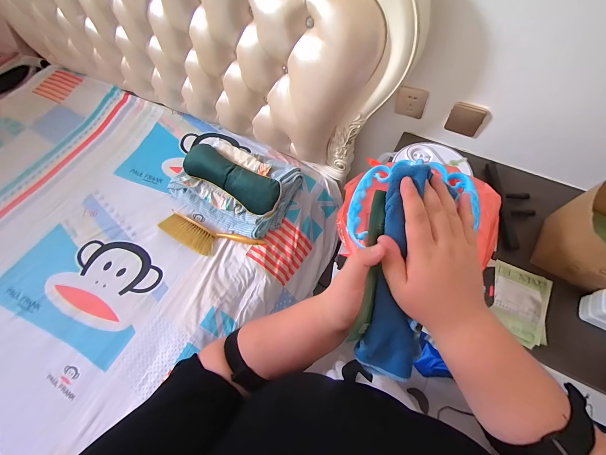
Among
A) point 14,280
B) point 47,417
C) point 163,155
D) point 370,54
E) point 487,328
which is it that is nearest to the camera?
point 487,328

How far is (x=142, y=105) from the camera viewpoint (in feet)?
4.583

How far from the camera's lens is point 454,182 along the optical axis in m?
0.558

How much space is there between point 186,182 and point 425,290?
1.038 metres

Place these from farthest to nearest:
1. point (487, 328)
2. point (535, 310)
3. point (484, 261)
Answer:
point (535, 310) → point (484, 261) → point (487, 328)

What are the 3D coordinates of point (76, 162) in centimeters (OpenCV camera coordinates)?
(-103.8, -29.9, 126.2)

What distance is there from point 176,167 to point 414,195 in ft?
3.820

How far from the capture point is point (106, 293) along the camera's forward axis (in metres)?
0.924

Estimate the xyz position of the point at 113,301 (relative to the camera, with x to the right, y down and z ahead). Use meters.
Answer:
(-0.626, 0.243, 0.905)

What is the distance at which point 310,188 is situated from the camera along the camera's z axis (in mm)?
1067

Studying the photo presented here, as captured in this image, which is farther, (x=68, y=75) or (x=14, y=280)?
(x=68, y=75)

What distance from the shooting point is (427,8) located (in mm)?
582

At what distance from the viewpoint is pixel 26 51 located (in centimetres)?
170.1

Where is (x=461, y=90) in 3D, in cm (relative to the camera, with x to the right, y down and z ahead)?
(45.0, -38.9, 77.9)

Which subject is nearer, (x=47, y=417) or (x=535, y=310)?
(x=535, y=310)

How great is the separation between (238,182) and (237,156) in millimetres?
161

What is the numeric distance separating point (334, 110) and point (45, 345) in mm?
1130

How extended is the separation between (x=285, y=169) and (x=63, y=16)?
1179mm

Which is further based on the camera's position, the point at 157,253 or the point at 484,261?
the point at 157,253

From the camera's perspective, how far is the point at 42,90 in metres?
1.625

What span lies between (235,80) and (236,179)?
33.8 cm

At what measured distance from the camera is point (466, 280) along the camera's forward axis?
253 millimetres

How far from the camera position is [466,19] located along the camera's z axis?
2.118 feet
